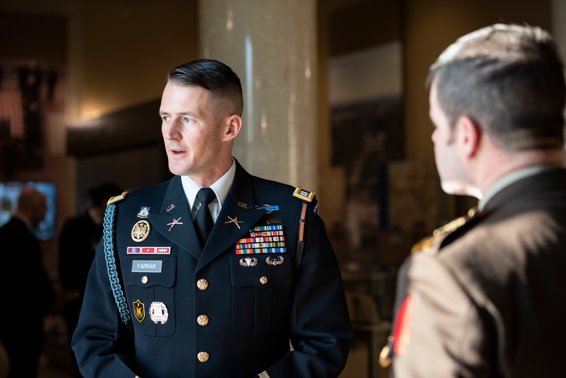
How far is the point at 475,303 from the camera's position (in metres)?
1.03

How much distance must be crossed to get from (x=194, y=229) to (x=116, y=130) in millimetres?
5987

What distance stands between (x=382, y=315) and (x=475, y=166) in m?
4.62

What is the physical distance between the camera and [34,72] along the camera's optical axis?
12.0 m

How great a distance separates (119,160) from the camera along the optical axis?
25.4 feet

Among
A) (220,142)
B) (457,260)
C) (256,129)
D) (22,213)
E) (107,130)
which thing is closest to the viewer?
(457,260)

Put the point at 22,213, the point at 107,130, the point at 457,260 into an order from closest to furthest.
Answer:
the point at 457,260 < the point at 22,213 < the point at 107,130

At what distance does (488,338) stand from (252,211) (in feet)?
3.78

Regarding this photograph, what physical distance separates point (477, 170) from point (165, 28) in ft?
31.9

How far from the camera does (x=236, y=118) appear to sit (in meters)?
2.10

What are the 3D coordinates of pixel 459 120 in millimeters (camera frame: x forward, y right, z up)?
(1155, 319, 124)

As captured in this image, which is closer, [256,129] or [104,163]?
[256,129]

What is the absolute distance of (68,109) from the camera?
12.1m

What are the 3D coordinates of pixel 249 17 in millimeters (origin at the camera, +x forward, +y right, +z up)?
(3902, -206, 1043)

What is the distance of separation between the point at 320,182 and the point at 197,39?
301cm

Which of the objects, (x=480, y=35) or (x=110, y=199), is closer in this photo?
(x=480, y=35)

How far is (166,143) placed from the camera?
2004 millimetres

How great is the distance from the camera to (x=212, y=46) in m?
4.01

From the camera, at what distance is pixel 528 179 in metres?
1.12

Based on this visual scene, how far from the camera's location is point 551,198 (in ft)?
3.64

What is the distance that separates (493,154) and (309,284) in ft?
3.18

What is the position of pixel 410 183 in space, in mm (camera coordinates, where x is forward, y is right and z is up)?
(8672, 1731, 69)

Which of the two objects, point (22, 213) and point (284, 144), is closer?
point (284, 144)
